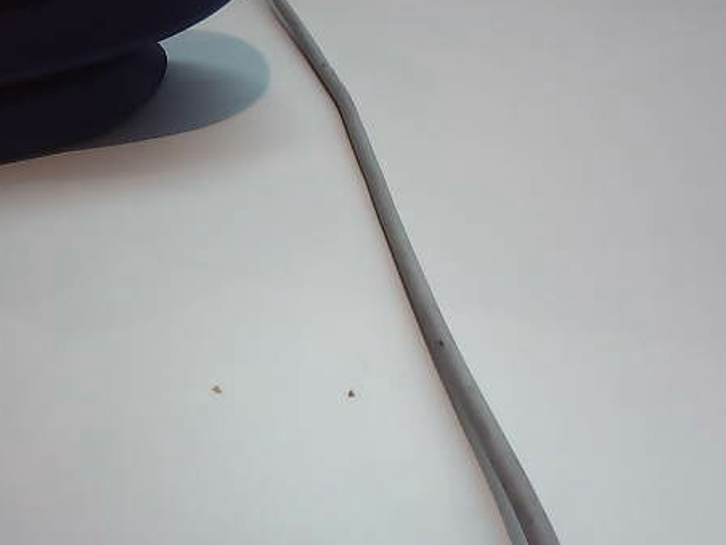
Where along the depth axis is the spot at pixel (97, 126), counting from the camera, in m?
It's about 0.326 meters away.
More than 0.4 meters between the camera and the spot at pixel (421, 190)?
No
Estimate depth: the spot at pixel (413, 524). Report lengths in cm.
Roughly 19.1 centimeters from the viewpoint.
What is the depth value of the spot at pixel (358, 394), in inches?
8.8 inches or so.
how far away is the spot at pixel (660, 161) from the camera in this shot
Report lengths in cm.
It's 31.2 centimeters away.
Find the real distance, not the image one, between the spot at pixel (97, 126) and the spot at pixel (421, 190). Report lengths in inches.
Looks like 5.9 inches.
